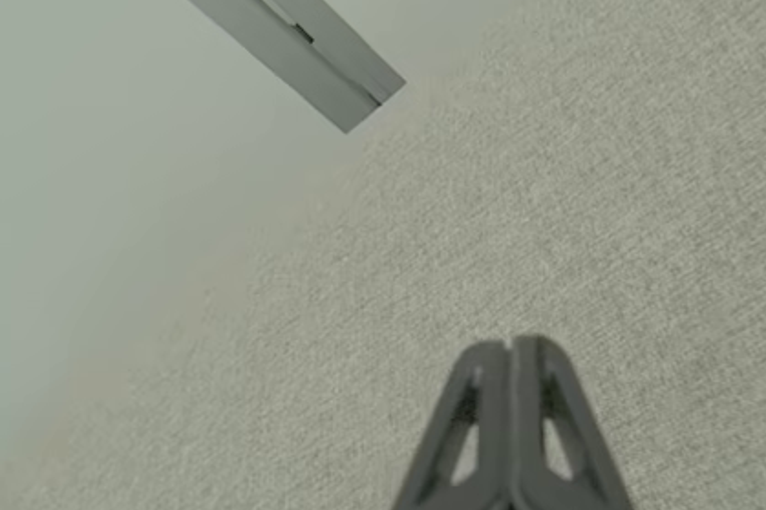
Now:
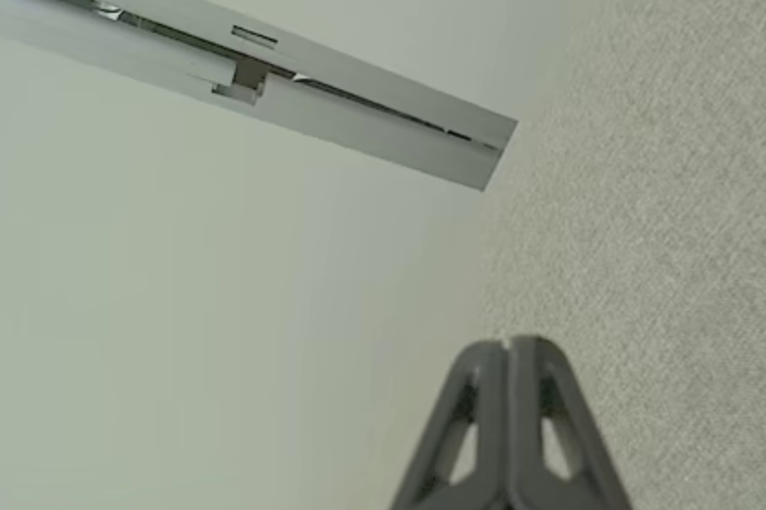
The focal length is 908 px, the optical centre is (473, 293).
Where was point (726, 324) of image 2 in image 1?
[588, 322]
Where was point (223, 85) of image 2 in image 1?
out of view
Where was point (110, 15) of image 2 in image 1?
out of view
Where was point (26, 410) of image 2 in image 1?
out of view
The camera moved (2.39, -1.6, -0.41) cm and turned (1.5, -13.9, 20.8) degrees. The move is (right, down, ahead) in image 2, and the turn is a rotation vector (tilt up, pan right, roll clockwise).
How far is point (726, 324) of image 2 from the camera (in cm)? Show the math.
In image 1: (588, 322)
Lens distortion: small
Corrected for the turn = (588, 322) rotated by (-1.5, 13.9, -20.8) degrees = (826, 261)
Disparity in x = 826 - 726 = 100 px
Pixels from centre = 826 - 473 = 353 px
Depth = (focal length * move right - pixels from centre * move ahead) / disparity = (908 * 2.39 - 353 * (-0.41)) / 100 = (2170.12 - (-144.73)) / 100 = 2314.85 / 100 = 23.1 cm
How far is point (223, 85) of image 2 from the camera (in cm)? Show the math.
In image 1: out of view, so can't triangulate
Estimated depth ~ 74.7 cm
